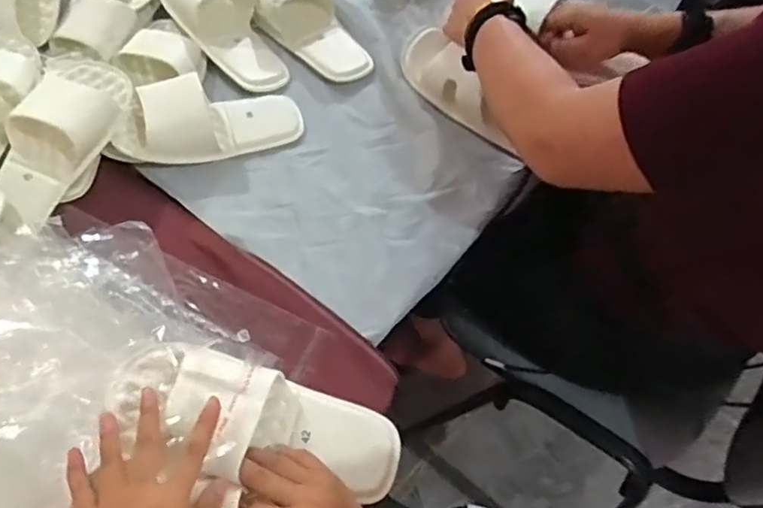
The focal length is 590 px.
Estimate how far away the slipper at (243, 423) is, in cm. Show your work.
Edges: (114, 380), (396, 474)
Physical size across the view: about 23.0 cm
Size in pixels = sqrt((396 - 114)^2 + (474 - 380)^2) = 297 px
Depth = focal length * physical size / size in pixels = 590 * 23.0 / 297 = 45.7 cm
